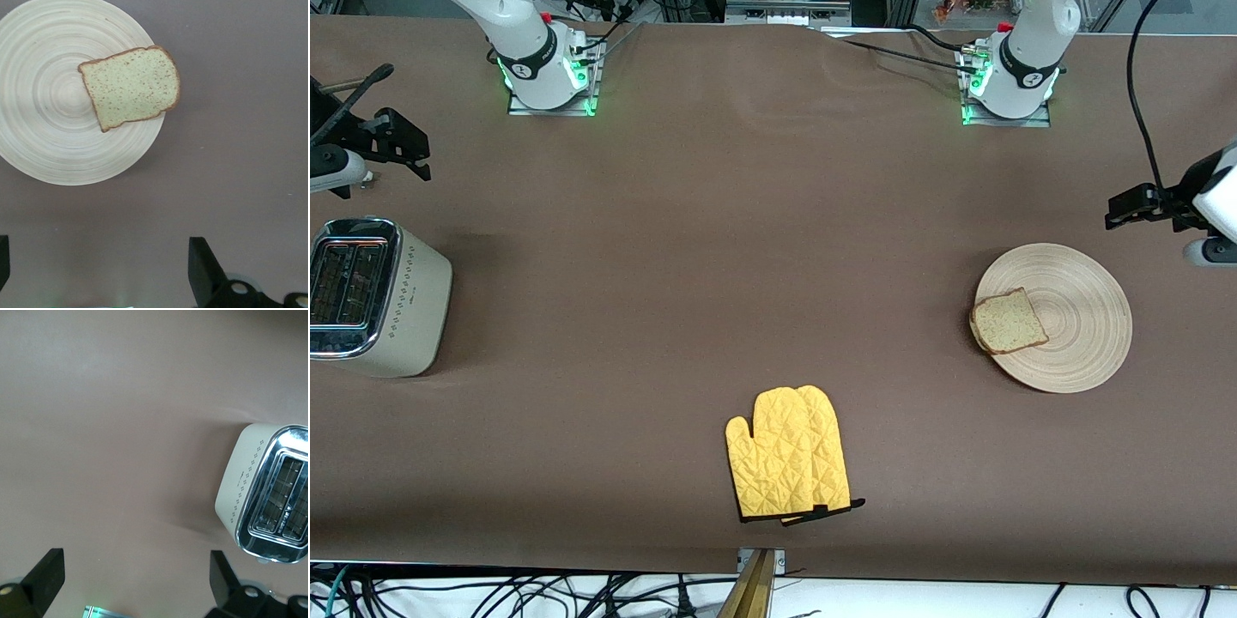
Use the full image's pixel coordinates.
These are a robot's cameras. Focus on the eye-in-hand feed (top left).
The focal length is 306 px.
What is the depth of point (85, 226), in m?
0.581
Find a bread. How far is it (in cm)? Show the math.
Location: (132, 87)
Edge pixels: (90, 98), (178, 73)
Size in pixels = √((178 − 90)² + (98 − 73)²) = 91 px
True size ≈ 14.3 cm
Distance from the camera = focal length × true size / size in pixels = 306 × 14.3 / 91 = 48.1 cm
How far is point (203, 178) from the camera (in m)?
0.570
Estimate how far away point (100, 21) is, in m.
0.454
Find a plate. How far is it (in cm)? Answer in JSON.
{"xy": [34, 92], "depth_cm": 49.5}
